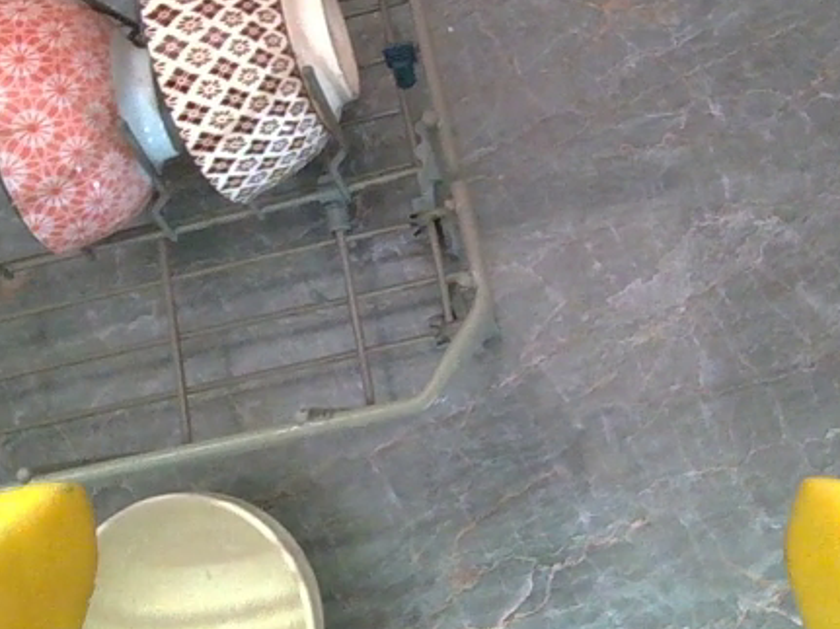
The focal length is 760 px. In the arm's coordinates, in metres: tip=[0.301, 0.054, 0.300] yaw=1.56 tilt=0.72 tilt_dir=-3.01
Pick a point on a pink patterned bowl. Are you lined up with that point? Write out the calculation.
Pink patterned bowl: pixel (41, 47)
Where the gripper would land if it went straight down: (512, 454)
Offset right in the picture ≈ -0.172 m
Offset up in the picture ≈ 0.152 m
Picture right, in the arm's axes = (cos(yaw), sin(yaw)) = (cos(1.56), sin(1.56)) = (0.011, 1.000)
Picture up, in the arm's axes = (-sin(yaw), cos(yaw)) = (-1.000, 0.011)
Move = offset right * picture right + offset up * picture up = -0.172 * (0.011, 1.000) + 0.152 * (-1.000, 0.011) = (-0.154, -0.170) m
Target = tip + move = (0.301, 0.054) + (-0.154, -0.170) = (0.147, -0.116) m
Distance to move = sqrt((-0.154)^2 + (-0.170)^2) = 0.229 m
Lined up (within 0.02 m)? 0.229 >= 0.02, so no
